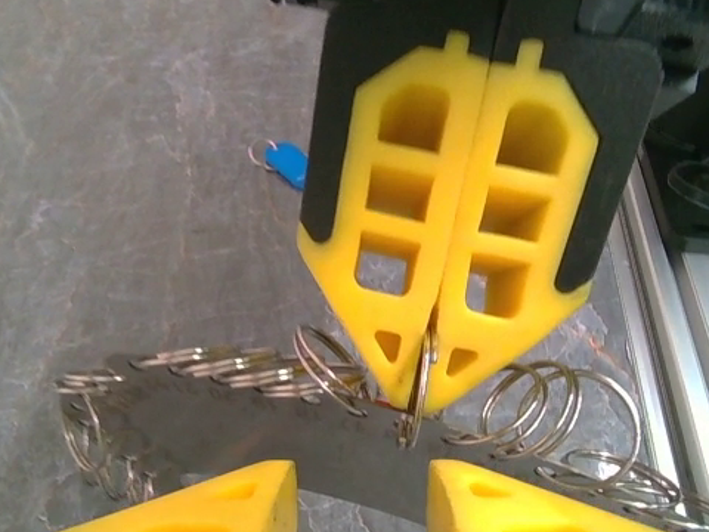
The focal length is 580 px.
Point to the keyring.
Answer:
(257, 368)

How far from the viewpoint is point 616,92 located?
8.9 cm

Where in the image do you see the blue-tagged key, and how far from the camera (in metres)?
(284, 163), 0.367 metres

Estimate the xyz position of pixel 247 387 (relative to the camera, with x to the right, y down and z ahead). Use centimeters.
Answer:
(-2.2, 2.5, 11.7)

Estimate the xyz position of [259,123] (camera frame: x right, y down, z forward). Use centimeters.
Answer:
(-6.7, -9.9, 40.6)

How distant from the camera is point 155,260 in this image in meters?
0.320

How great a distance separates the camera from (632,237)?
323mm

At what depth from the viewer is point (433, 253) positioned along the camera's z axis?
0.097 metres

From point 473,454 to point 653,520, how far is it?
37mm

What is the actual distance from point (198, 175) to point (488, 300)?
0.296m

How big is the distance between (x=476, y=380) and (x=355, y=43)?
0.198 ft

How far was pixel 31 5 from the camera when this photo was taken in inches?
21.80

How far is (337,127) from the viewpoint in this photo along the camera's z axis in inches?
3.70

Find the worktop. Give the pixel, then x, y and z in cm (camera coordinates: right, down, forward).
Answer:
[65, 210], at (-17.5, -3.4, 35.1)

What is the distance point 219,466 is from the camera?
140 millimetres

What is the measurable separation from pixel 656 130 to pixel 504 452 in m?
0.313

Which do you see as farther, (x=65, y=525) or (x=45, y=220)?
(x=45, y=220)

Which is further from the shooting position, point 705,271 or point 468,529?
point 705,271

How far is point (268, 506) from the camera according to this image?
7.4cm

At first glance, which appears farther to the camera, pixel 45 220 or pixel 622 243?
pixel 45 220
